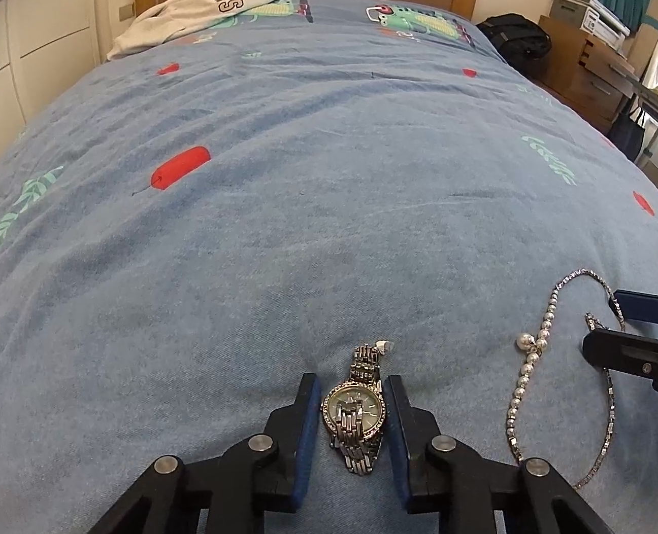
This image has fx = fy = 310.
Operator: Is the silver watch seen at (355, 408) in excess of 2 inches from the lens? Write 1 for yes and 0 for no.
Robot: 1
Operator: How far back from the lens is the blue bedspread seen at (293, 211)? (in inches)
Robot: 6.4
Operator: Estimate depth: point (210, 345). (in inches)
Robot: 4.5
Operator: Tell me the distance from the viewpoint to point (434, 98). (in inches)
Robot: 12.3
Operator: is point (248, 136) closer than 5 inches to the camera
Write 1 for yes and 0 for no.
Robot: 0
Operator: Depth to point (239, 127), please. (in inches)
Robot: 8.8
